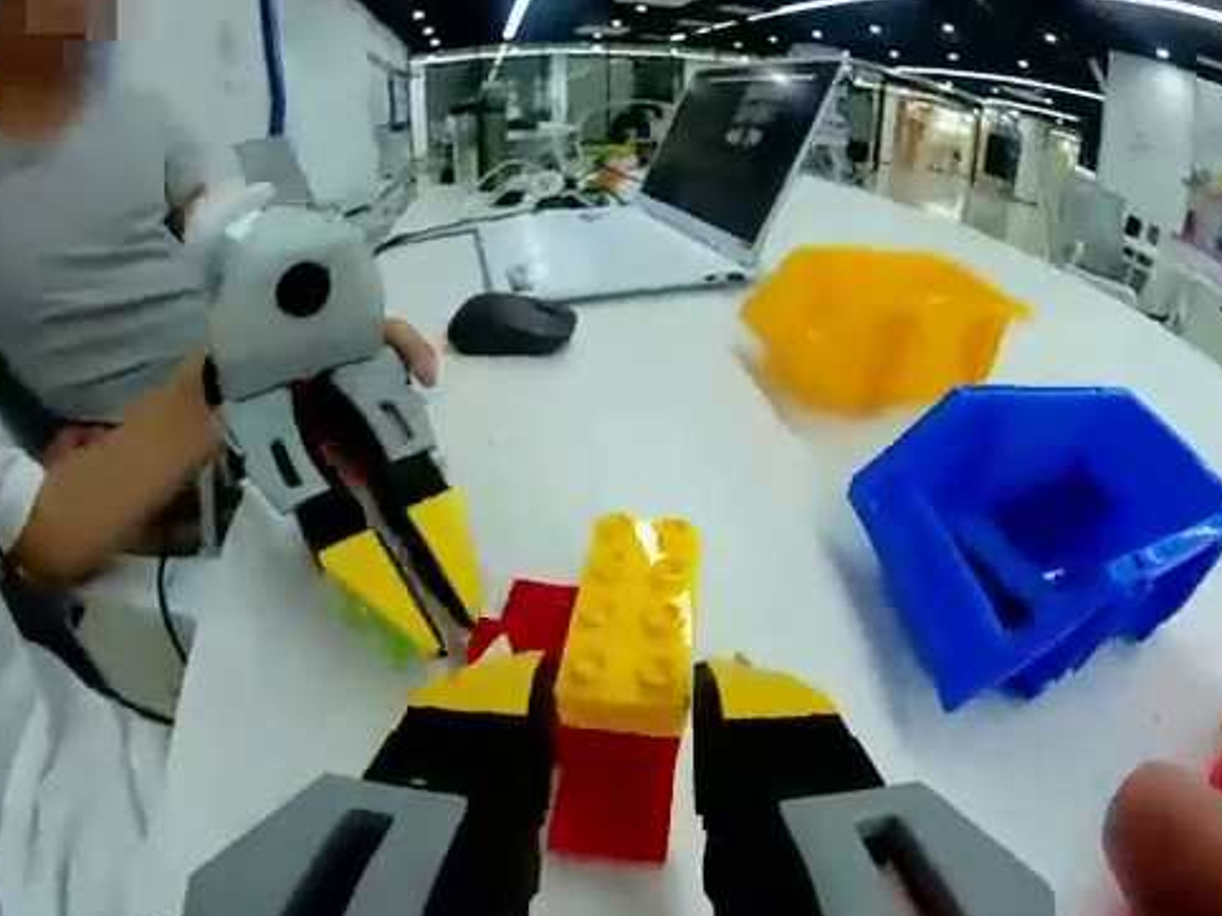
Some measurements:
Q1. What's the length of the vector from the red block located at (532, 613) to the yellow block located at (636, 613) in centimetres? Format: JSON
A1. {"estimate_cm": 5.7}

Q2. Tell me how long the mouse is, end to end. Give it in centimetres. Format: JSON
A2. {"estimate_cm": 9.4}

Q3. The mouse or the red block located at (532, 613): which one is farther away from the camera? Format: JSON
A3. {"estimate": "mouse"}

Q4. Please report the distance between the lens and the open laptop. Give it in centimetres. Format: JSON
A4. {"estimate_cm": 63.0}

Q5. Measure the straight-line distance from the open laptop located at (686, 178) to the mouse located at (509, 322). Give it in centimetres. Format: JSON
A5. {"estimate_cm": 38.4}

